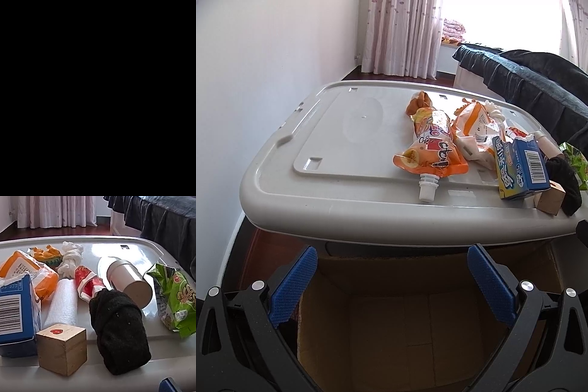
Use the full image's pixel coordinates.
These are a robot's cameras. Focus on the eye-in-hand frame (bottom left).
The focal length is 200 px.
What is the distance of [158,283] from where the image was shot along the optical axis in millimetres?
257

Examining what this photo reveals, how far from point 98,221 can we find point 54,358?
7.121ft

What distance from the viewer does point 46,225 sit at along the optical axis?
1972 mm

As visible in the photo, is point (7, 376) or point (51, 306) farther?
point (51, 306)

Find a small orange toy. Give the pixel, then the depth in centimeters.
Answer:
(47, 255), 36.4 centimeters

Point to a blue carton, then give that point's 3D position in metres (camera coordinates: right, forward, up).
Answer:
(10, 316), at (-0.079, 0.169, -0.019)

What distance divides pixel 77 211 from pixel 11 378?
2.021m

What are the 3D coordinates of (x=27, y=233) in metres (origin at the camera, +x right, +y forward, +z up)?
(-0.685, 1.881, 0.632)

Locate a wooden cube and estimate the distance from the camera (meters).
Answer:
(61, 349), 0.162 meters

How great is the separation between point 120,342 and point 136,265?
10.38 inches

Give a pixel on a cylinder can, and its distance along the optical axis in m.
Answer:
(129,280), 0.260 m

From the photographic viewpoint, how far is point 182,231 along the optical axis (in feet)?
1.367

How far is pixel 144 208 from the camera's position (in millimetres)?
645

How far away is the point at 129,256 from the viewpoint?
446 millimetres

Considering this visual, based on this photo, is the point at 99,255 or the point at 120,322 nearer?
the point at 120,322

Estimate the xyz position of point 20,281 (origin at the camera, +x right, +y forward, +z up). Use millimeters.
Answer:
(-76, 190, 14)

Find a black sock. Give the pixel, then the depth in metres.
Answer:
(121, 330), 0.179 metres

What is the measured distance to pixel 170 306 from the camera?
21.7cm

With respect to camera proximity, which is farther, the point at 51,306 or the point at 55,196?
the point at 55,196

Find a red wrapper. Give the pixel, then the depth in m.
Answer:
(87, 282), 0.280 m

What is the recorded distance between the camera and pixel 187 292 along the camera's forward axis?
0.212m

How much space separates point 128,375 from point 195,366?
0.077 metres

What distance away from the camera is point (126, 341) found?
172mm
